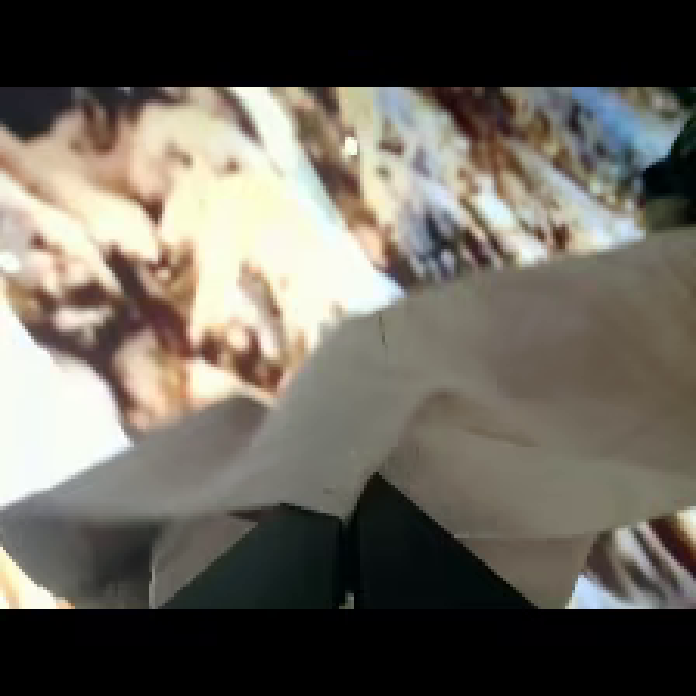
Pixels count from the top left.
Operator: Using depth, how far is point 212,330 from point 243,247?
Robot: The actual distance between point 212,330 and point 243,247 is close to 6.0 centimeters.
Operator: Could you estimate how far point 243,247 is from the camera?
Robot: The range from the camera to point 243,247 is 41.8 centimeters.
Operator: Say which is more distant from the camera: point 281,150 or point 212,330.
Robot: Between point 281,150 and point 212,330, the one lying at greater depth is point 281,150.
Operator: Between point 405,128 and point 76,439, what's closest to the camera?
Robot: For point 405,128 versus point 76,439, closer to the camera is point 76,439.
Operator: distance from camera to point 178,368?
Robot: Looking through the camera, point 178,368 is about 36.6 centimeters away.
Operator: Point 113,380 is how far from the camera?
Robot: Point 113,380 has a depth from the camera of 34.8 centimeters.
